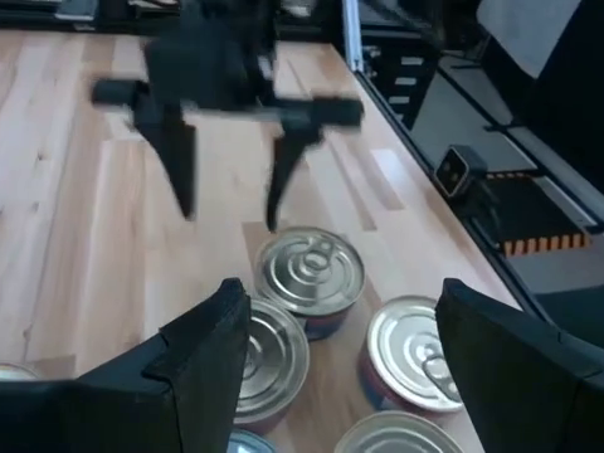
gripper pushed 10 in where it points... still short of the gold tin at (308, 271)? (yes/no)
No
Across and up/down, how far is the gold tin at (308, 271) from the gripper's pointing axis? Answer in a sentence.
Shift 0.3 in to the left and 3.2 in down.
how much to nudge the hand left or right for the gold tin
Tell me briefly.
0.3 in to the left, roughly.
